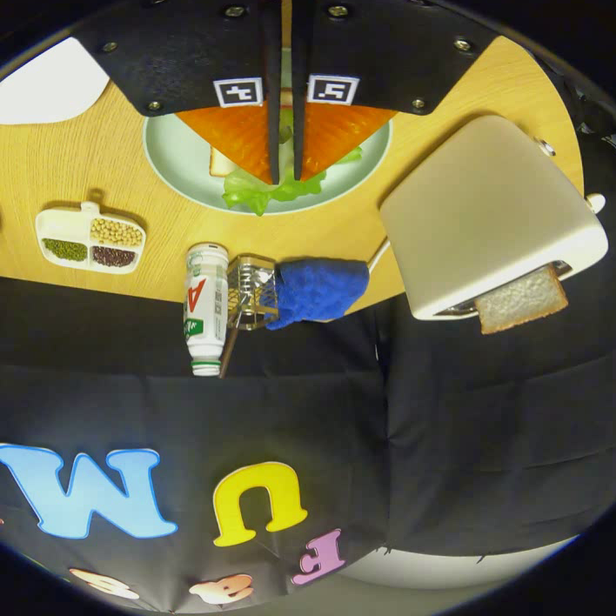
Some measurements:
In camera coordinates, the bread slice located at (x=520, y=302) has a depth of 20 centimeters.
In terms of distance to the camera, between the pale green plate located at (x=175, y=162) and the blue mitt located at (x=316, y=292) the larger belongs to the blue mitt.
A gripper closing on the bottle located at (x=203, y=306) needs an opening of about 6 centimeters.
